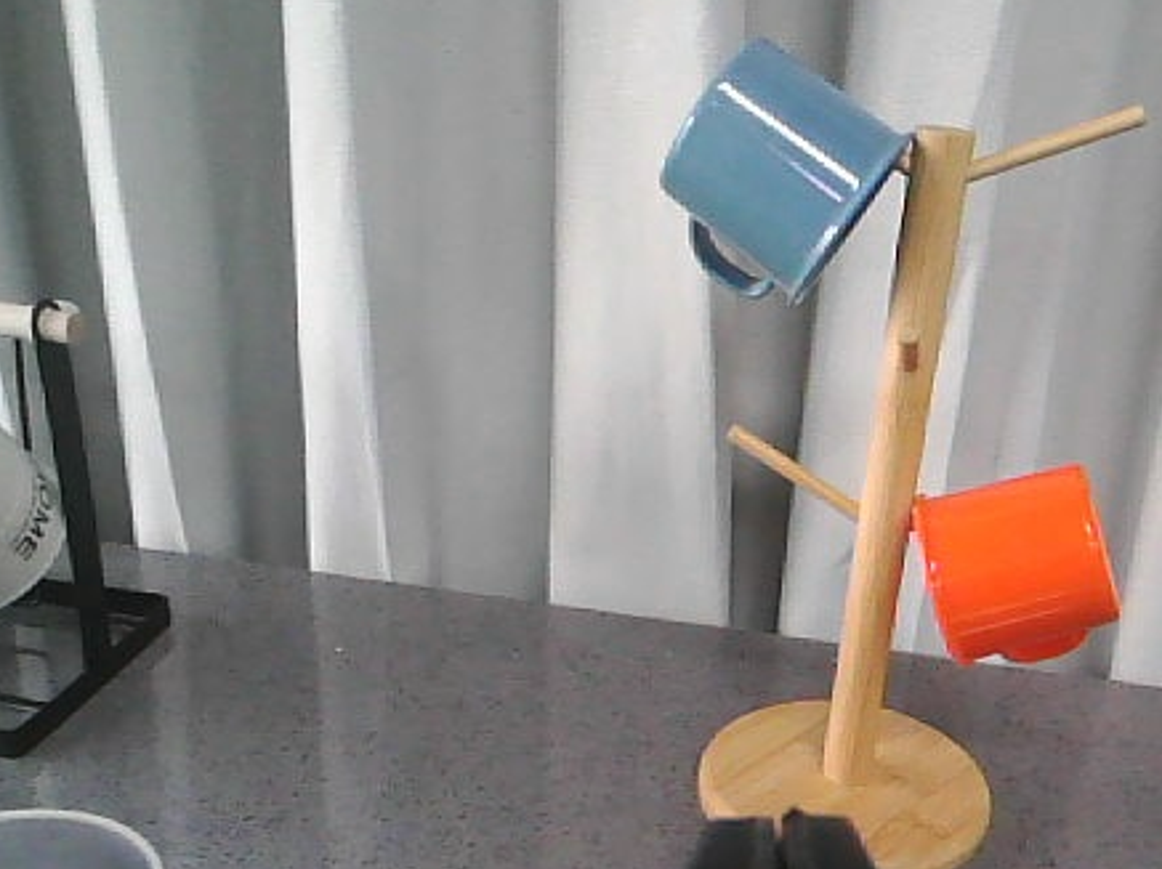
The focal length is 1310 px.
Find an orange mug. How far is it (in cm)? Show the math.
Location: (1014, 548)
Opposite edges: (996, 484), (1040, 660)
Size in pixels = √((1040 - 996)² + (660 - 484)²) = 181 px
Actual size ≈ 7.3 cm
Distance = focal length · actual size / size in pixels = 1310 · 7.3 / 181 = 52.8 cm
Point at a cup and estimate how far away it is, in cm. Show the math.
Location: (777, 163)
Opposite edges: (686, 121), (846, 231)
Size in pixels = √((846 - 686)² + (231 - 121)²) = 194 px
Actual size ≈ 6.9 cm
Distance = focal length · actual size / size in pixels = 1310 · 6.9 / 194 = 46.6 cm
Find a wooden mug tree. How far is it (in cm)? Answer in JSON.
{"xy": [849, 758], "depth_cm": 57.3}
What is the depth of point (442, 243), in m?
0.665
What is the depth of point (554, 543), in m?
0.725
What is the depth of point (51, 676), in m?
0.609
